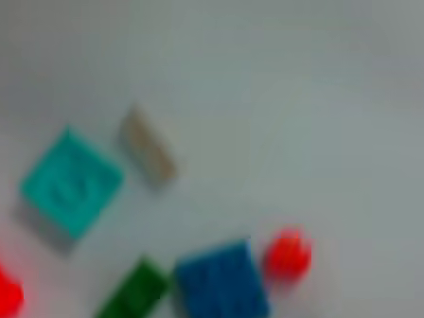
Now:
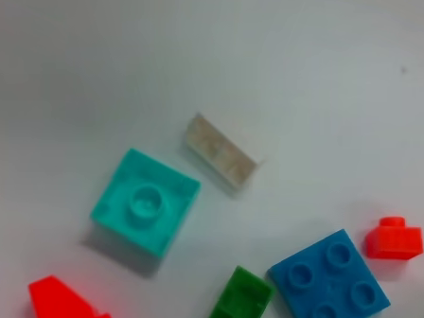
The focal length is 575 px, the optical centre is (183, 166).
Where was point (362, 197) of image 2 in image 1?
[274, 214]
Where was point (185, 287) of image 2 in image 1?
[95, 269]
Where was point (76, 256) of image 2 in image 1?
[0, 225]
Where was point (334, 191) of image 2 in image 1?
[249, 205]
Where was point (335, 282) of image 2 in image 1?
[229, 286]
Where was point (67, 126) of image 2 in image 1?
[16, 104]
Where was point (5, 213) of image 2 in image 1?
out of view
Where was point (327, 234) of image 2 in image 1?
[235, 242]
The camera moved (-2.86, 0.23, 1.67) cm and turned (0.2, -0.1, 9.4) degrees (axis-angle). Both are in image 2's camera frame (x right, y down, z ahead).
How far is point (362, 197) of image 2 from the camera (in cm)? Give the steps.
In image 1: (274, 214)
Lens distortion: small
Corrected for the turn = (274, 214) rotated by (-0.2, 0.1, -9.4) degrees = (282, 200)
Shift in x = 282 - 362 = -80 px
Pixels from centre = 282 - 183 = 99 px
Depth = (focal length * move right - pixels from centre * move ahead) / shift = (575 * (-2.86) - 99 * 1.67) / (-80) = (-1644.5 - 165.33) / (-80) = -1809.83 / (-80) = 22.6 cm
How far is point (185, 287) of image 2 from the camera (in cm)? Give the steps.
In image 1: (95, 269)
Lens distortion: small
Corrected for the turn = (95, 269) rotated by (-0.2, 0.1, -9.4) degrees = (114, 284)
Shift in x = 114 - 185 = -71 px
Pixels from centre = 114 - 183 = -69 px
Depth = (focal length * move right - pixels from centre * move ahead) / shift = (575 * (-2.86) - (-69) * 1.67) / (-71) = (-1644.5 - (-115.23)) / (-71) = -1529.27 / (-71) = 21.5 cm
